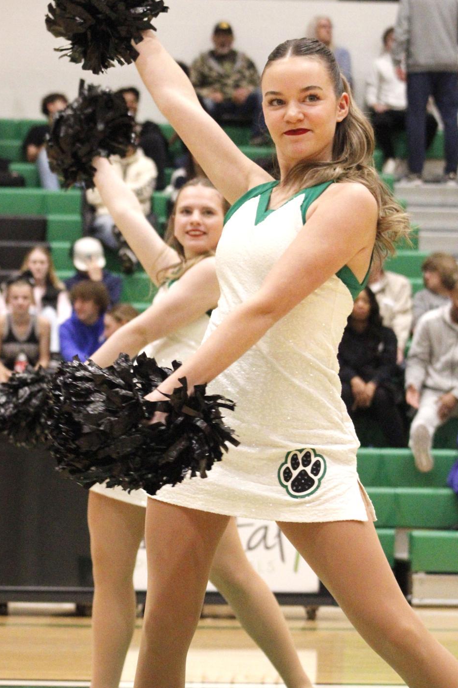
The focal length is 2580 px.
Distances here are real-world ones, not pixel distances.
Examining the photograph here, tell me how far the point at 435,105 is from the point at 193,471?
17376 mm

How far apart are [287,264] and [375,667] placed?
562cm

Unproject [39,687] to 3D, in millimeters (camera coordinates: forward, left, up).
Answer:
(8785, 644, -1167)

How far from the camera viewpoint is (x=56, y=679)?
9.10 meters

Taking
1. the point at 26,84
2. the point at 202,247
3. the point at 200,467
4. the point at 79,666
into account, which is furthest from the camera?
the point at 26,84

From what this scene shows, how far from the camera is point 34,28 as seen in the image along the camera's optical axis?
23927 millimetres

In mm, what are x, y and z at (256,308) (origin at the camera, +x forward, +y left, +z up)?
(4497, -47, 61)

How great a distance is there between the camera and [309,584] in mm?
12563

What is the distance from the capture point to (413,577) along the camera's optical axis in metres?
14.0

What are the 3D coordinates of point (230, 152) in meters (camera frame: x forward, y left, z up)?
(5.13, 0.00, 0.38)

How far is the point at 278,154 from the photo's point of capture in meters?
5.05

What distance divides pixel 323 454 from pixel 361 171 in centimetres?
55

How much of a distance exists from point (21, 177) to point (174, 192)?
2239mm

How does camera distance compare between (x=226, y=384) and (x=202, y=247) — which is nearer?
(x=226, y=384)

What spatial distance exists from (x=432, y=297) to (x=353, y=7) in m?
7.68

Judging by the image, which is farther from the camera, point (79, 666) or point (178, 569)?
point (79, 666)

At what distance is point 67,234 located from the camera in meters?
19.8

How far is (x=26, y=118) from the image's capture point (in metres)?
23.7

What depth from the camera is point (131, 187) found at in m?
19.1

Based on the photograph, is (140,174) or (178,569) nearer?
(178,569)

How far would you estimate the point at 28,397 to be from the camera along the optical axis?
309 inches

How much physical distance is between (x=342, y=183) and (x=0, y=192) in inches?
619

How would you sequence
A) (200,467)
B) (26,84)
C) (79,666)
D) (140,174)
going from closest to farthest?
1. (200,467)
2. (79,666)
3. (140,174)
4. (26,84)
